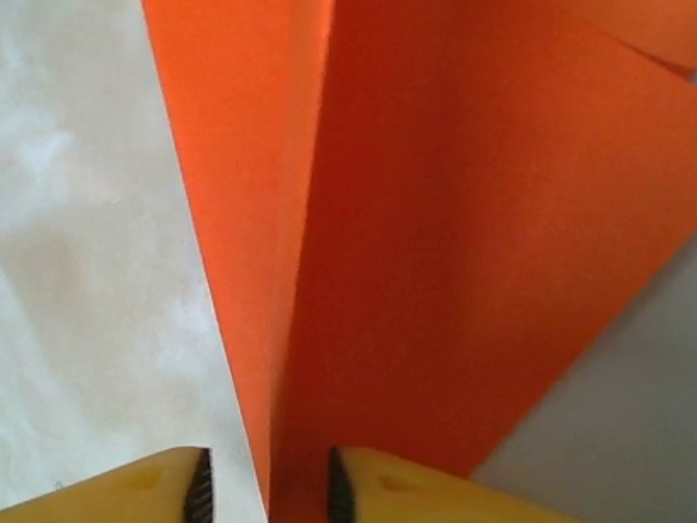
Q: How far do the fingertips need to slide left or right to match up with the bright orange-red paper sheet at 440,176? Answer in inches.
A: Best guess: 0.8 in right.
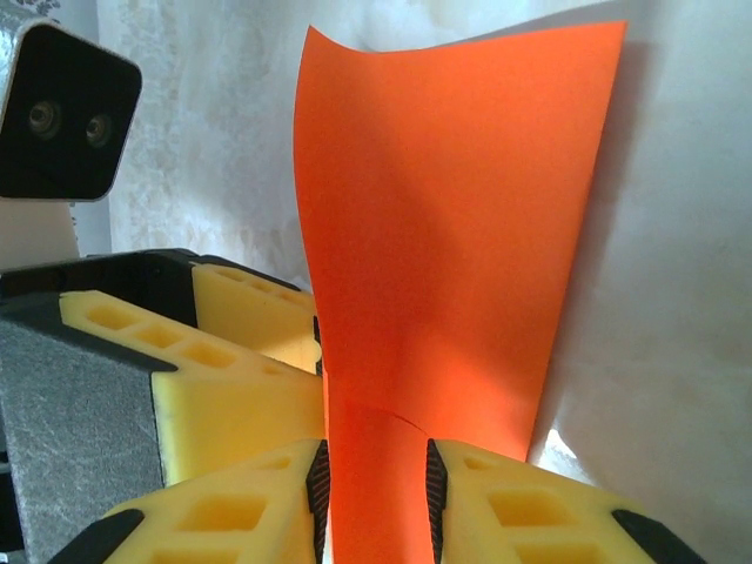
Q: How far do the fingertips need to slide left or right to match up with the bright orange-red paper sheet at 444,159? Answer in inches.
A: Best guess: 0.6 in right.
